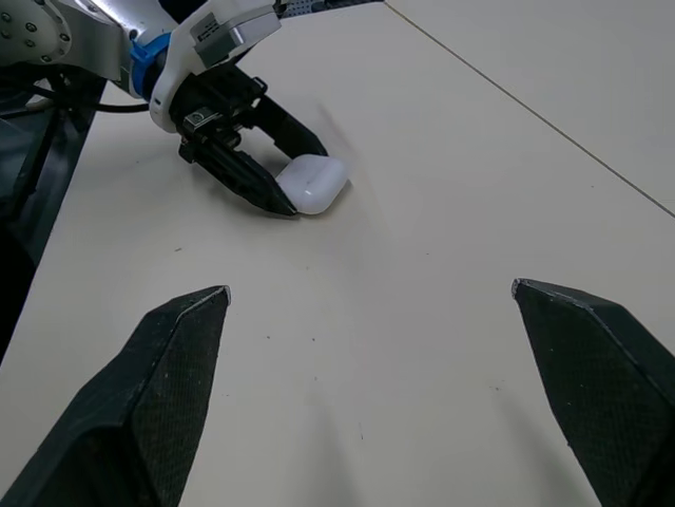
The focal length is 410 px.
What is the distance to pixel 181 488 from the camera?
0.239 ft

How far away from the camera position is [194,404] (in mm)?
79

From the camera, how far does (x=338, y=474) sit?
17.2 cm

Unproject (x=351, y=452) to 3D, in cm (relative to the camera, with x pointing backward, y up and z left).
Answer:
(-17.7, -8.5, -0.7)

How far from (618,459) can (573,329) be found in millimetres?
22

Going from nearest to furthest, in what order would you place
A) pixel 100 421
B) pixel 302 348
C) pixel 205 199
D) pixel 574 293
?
pixel 100 421
pixel 574 293
pixel 302 348
pixel 205 199

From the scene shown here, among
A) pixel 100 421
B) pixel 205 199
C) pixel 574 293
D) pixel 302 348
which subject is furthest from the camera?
pixel 205 199

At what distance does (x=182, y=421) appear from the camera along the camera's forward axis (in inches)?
2.89

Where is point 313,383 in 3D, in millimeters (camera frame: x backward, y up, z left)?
(-200, -62, 11)

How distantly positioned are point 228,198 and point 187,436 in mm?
257

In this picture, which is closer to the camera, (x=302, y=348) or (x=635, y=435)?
(x=635, y=435)

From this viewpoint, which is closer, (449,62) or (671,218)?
(671,218)

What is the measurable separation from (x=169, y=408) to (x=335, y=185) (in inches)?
8.88

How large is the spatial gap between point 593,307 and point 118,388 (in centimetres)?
8.1

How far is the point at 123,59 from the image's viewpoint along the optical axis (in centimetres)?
28.6

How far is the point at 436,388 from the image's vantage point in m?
0.19

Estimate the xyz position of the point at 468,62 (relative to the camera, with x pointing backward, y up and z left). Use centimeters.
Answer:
(-41.2, 19.3, -13.3)

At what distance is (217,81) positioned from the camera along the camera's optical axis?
0.28m

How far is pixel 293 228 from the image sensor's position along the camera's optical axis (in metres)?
0.28

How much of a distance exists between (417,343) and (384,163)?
157mm

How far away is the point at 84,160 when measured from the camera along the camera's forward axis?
0.38m

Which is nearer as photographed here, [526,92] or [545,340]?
[545,340]

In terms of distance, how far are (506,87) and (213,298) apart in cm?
36.6
